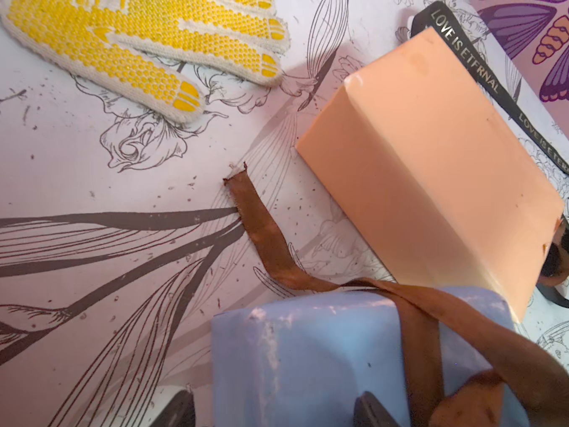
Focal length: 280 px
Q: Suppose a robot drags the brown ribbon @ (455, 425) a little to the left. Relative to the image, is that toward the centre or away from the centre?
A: toward the centre
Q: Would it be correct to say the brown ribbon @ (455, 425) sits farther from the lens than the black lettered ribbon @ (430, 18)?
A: no
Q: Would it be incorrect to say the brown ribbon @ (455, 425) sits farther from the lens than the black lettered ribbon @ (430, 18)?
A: yes
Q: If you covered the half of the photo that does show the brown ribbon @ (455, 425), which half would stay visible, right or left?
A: left
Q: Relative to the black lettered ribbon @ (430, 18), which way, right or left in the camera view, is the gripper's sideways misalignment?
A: left
